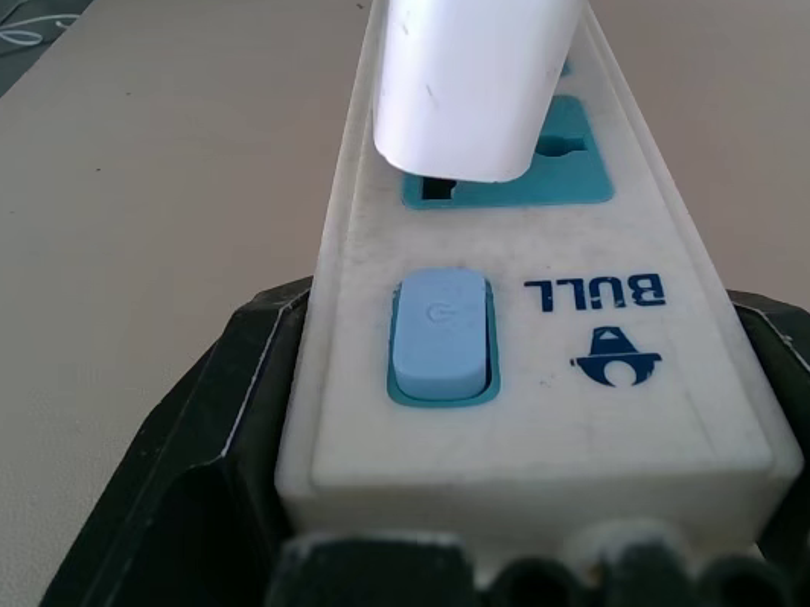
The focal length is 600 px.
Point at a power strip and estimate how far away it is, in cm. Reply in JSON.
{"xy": [585, 443], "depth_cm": 6.5}
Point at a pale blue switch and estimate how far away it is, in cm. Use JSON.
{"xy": [440, 314], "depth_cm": 7.2}
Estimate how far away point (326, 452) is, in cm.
6.3
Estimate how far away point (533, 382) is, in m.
0.070
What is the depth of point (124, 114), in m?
0.193
